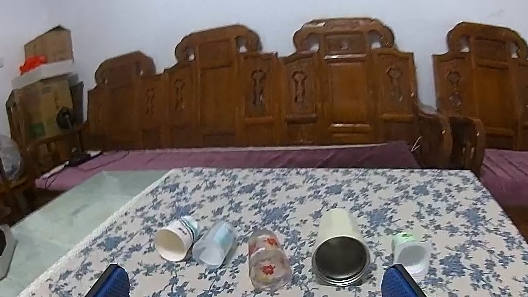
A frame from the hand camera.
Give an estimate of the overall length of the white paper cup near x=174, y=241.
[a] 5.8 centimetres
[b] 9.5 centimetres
b
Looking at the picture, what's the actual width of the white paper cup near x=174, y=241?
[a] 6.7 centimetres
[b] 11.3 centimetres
a
